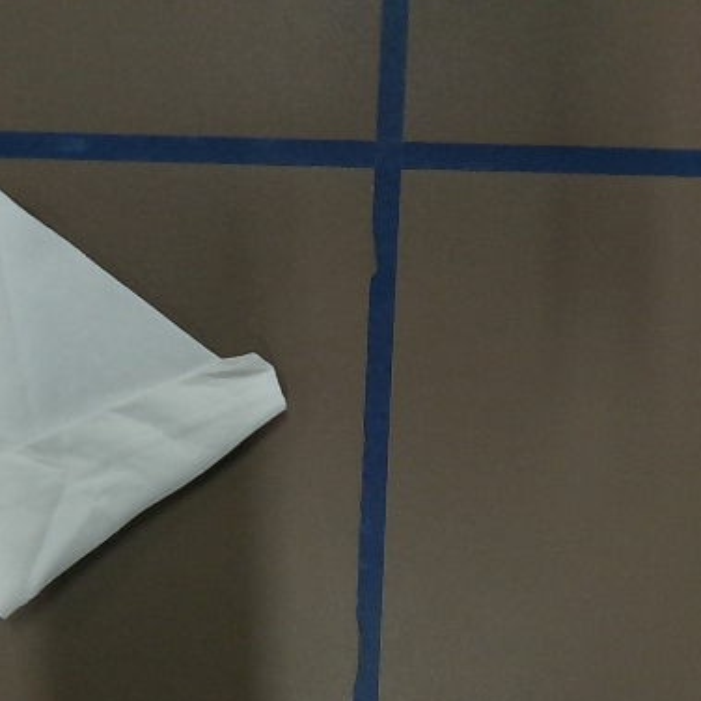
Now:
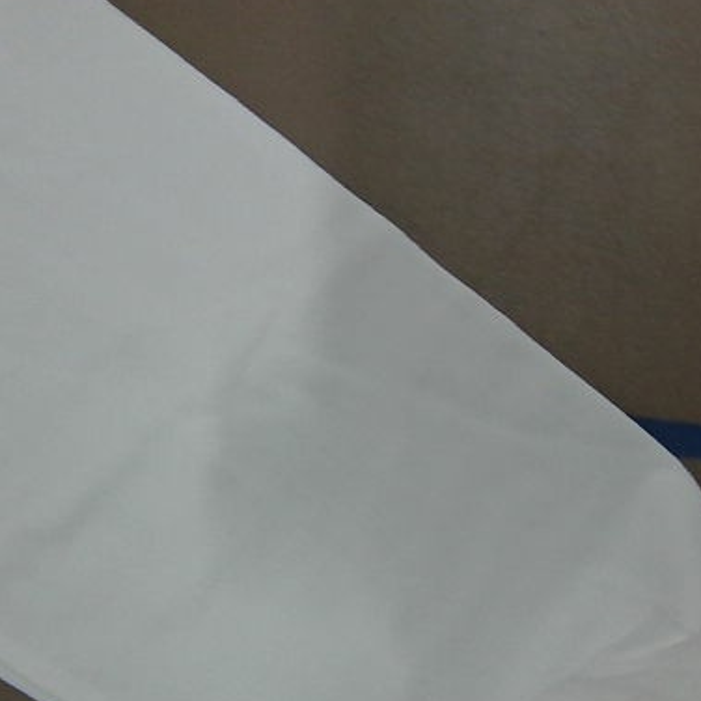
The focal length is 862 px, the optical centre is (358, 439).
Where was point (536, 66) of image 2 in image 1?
out of view
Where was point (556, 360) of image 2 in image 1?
out of view
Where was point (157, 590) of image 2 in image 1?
out of view
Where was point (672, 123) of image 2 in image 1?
out of view
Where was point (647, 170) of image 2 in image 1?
out of view
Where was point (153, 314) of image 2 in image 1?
out of view
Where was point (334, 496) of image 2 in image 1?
out of view
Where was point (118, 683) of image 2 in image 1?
out of view
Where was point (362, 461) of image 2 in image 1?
out of view
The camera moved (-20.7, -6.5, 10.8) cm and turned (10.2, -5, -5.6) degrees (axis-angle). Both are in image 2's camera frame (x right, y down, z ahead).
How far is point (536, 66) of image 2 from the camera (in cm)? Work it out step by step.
Match in image 1: out of view, so can't triangulate
Estimated depth ≈ 26.7 cm
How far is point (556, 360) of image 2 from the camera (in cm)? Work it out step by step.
Match in image 1: out of view, so can't triangulate
Estimated depth ≈ 25.6 cm
